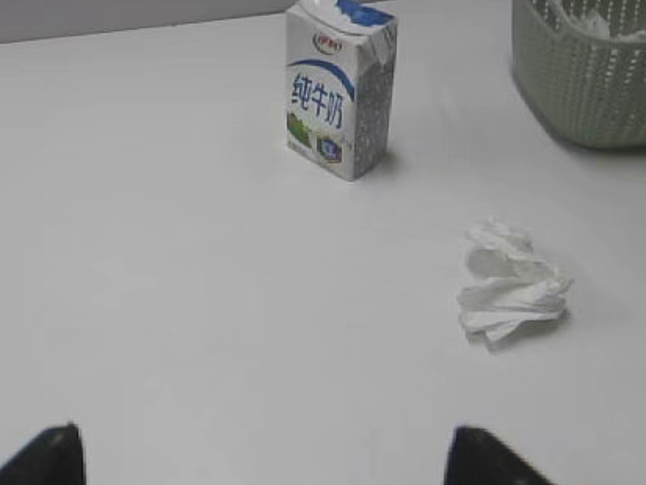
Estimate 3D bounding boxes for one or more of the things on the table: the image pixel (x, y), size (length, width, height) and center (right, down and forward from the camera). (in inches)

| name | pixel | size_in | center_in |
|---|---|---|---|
| crumpled white tissue | [518, 286] | [2.4, 2.2, 1.0] | [3.7, 0.9, 17.1] |

